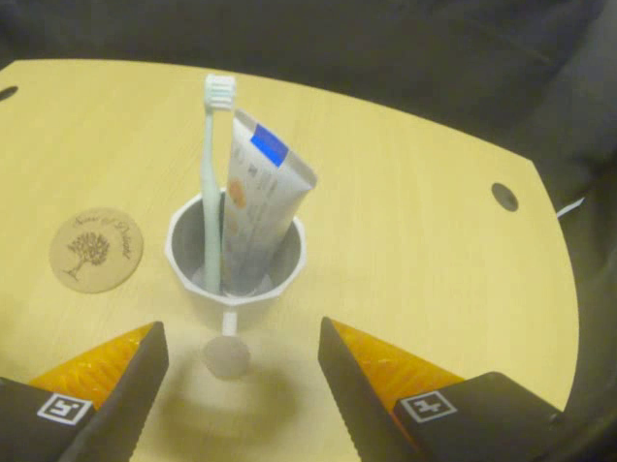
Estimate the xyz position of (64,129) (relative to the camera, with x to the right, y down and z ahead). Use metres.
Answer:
(-0.327, -0.155, 0.309)

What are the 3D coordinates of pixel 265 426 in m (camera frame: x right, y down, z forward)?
(-0.022, 0.165, 0.188)

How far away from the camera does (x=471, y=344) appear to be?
0.855ft

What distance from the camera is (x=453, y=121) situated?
1.748ft

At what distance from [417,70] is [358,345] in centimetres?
52.5

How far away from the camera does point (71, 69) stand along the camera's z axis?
40.4 cm

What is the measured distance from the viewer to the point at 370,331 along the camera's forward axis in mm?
253

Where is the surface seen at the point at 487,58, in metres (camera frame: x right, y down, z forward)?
(0.337, -0.322, 0.402)

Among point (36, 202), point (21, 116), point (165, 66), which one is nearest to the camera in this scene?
point (36, 202)

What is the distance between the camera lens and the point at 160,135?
1.102ft

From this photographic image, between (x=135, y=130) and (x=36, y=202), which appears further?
(x=135, y=130)

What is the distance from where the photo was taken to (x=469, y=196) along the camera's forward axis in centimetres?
38.6

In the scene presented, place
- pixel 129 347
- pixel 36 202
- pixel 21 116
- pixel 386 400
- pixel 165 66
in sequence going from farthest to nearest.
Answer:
pixel 165 66, pixel 21 116, pixel 36 202, pixel 129 347, pixel 386 400

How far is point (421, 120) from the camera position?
18.87 inches

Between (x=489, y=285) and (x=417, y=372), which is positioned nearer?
(x=417, y=372)

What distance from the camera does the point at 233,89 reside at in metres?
0.144

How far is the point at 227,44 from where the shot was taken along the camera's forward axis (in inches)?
18.05

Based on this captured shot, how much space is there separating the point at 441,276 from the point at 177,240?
255 mm

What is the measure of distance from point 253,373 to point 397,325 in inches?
5.09

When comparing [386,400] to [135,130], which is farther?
[135,130]

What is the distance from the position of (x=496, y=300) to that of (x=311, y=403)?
0.230 meters

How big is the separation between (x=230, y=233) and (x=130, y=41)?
60.2 centimetres

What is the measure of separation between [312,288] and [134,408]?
0.193m
